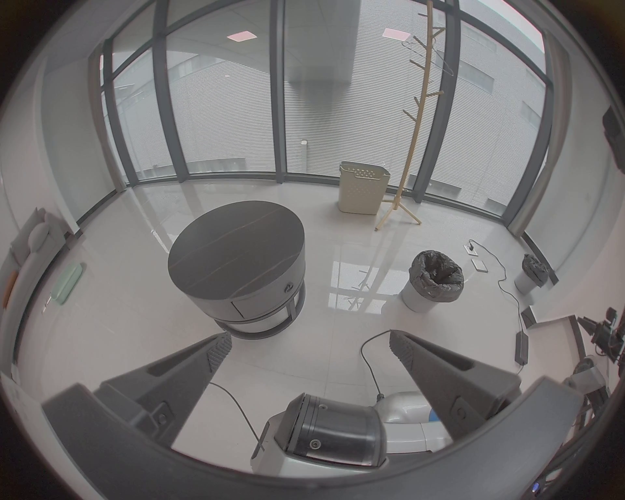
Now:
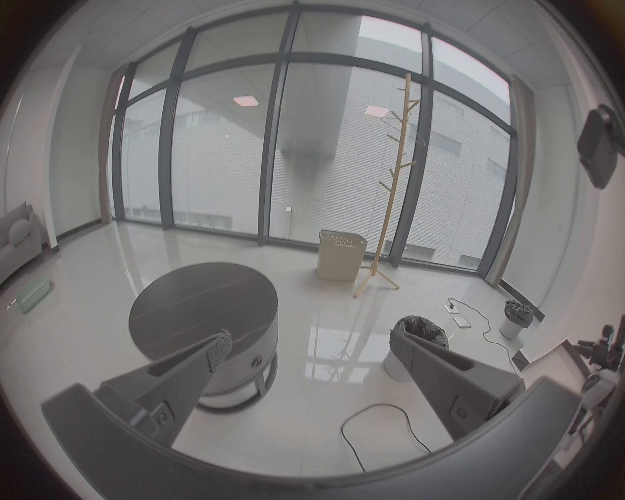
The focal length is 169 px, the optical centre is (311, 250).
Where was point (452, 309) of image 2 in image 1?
[472, 251]
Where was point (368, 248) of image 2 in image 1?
[391, 181]
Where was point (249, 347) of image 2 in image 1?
[280, 275]
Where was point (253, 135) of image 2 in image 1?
[256, 70]
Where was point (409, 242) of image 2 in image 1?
[434, 178]
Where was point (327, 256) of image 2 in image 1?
[349, 189]
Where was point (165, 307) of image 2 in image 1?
[199, 251]
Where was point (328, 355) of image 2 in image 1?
[349, 286]
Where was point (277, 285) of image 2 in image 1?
[301, 217]
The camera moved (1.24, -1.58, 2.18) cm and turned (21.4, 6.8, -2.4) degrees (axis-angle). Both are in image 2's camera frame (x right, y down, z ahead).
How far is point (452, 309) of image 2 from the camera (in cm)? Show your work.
Match in image 1: (472, 251)
Lens distortion: too large to triangulate
Depth ≈ 111.0 cm
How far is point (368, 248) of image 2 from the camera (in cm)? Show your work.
Match in image 1: (391, 181)
Lens distortion: too large to triangulate
Depth ≈ 185.4 cm
